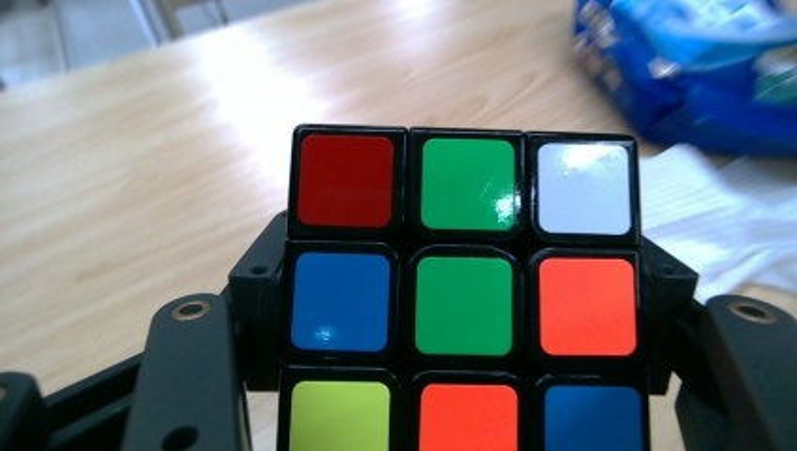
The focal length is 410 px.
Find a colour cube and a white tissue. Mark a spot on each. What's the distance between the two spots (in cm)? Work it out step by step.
Colour cube: pixel (463, 339), depth: about 7.1 cm
White tissue: pixel (718, 209), depth: about 20.0 cm
Difference in the image plane: about 15.0 cm
Depth difference = 20.0 - 7.1 = 12.9 cm
Straight-line distance = sqrt(difference in the image plane^2 + depth difference^2) = sqrt(15.0^2 + 12.9^2) = 19.8 cm
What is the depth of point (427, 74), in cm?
30.6
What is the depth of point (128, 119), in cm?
28.6
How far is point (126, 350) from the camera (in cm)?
16.9
